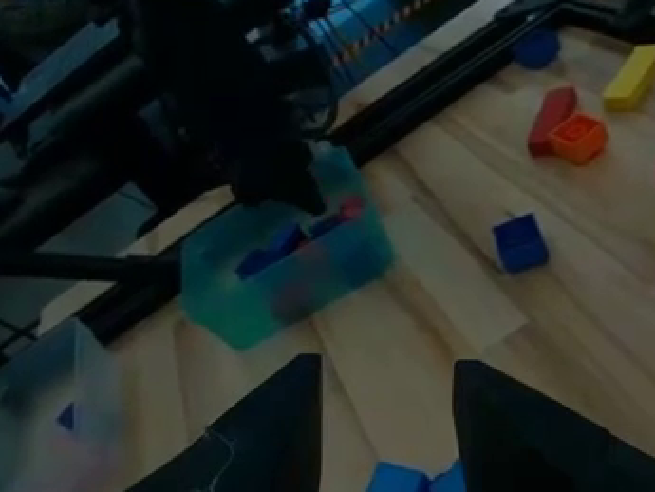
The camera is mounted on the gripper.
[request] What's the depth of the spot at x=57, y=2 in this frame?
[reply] Approximately 334.3 cm.
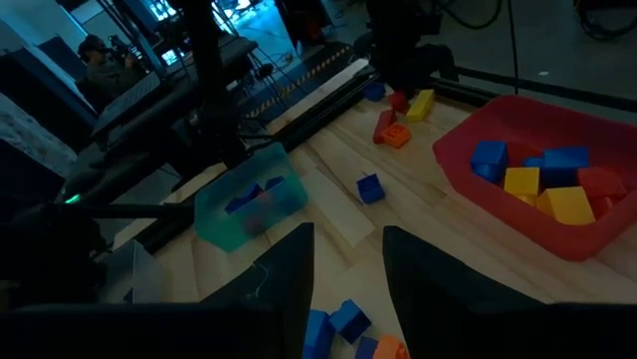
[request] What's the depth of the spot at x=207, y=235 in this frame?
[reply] Approximately 50.3 cm.
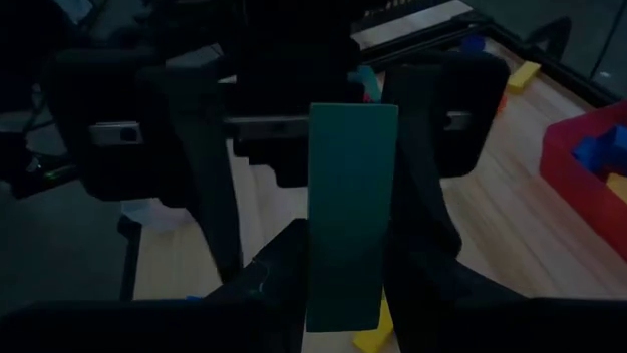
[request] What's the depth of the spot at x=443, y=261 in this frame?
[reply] Approximately 7.4 cm.
